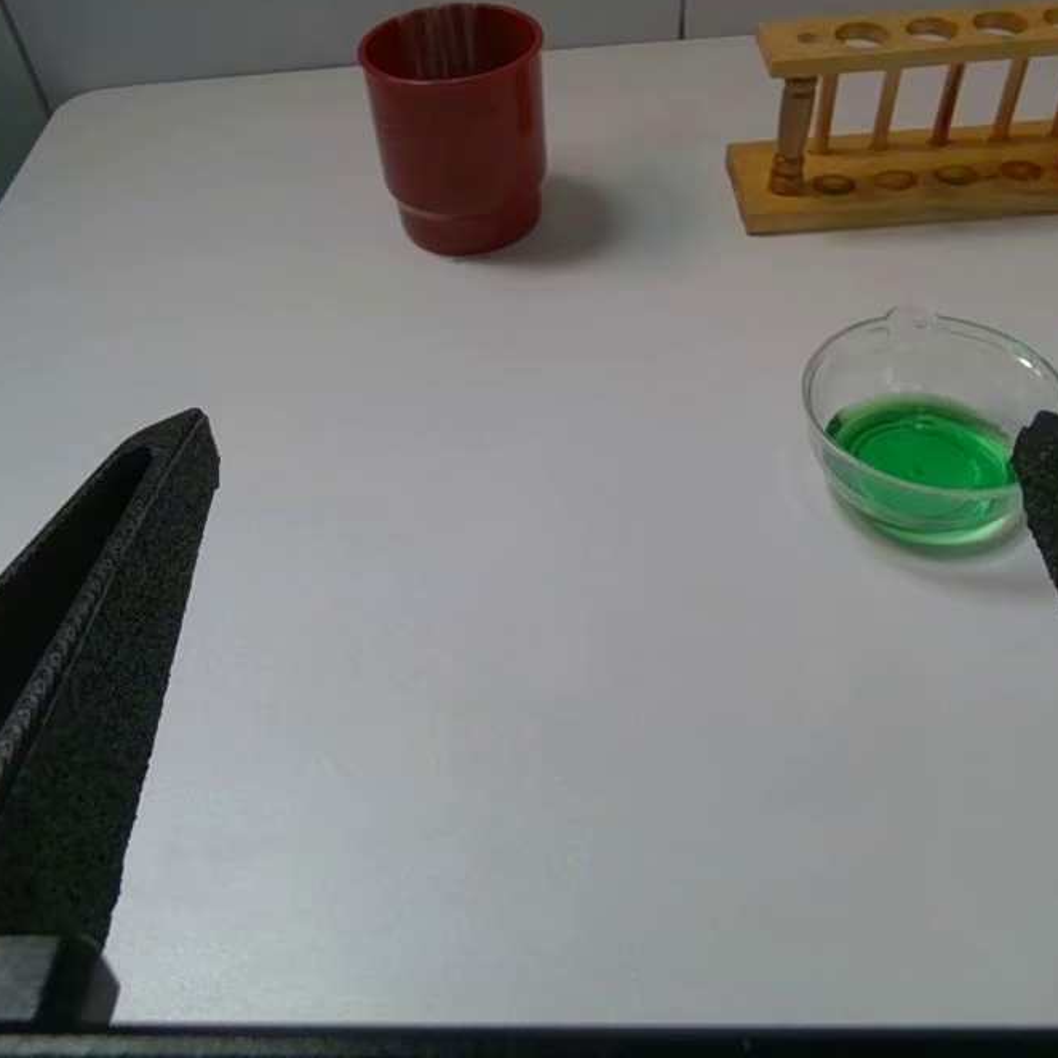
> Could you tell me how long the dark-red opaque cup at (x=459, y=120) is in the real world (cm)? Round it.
11
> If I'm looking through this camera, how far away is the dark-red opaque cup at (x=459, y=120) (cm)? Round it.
44
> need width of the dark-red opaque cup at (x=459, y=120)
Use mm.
73
